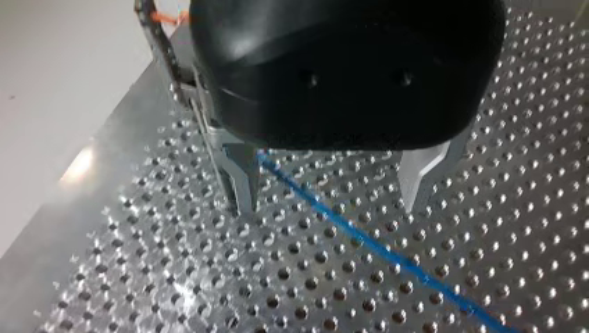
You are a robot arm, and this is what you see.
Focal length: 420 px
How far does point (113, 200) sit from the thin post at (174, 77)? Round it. 0.15 metres
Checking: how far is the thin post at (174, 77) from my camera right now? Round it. 0.21 metres
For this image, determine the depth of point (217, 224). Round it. 0.32 metres
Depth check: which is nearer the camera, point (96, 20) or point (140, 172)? Point (140, 172)
